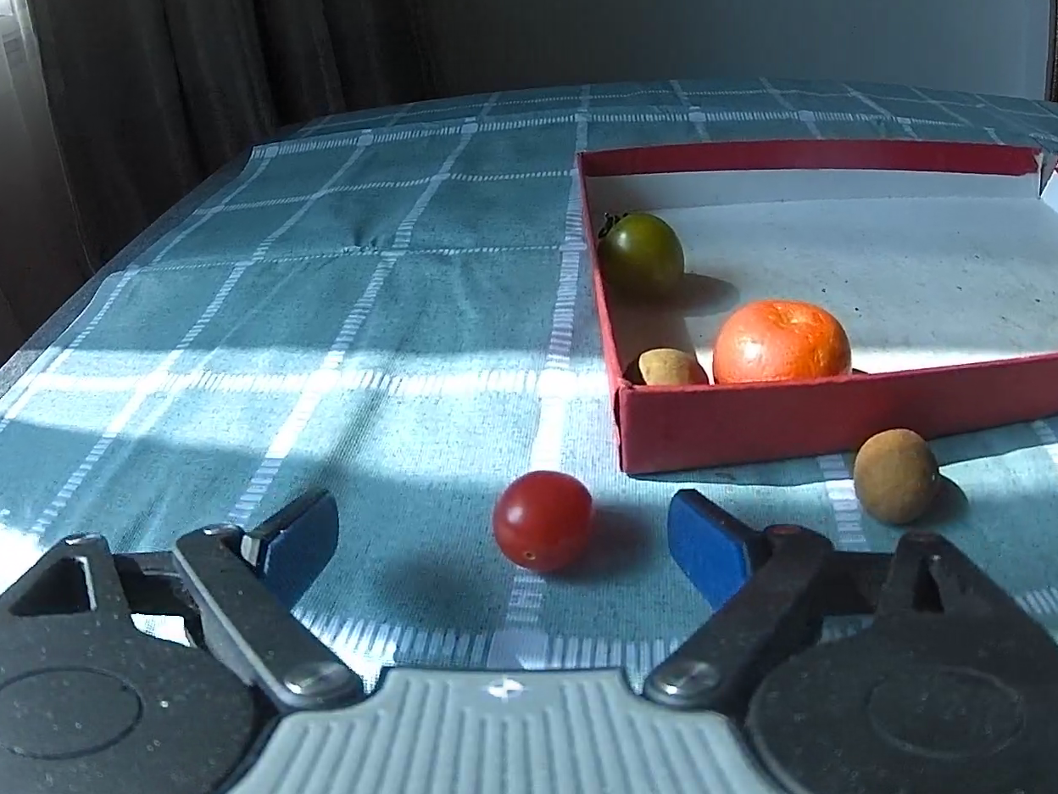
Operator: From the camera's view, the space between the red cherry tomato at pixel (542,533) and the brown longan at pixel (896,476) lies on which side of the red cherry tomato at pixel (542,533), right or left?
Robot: right
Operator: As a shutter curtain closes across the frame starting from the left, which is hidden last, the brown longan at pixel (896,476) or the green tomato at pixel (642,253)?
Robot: the brown longan
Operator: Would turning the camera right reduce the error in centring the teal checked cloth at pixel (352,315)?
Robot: no
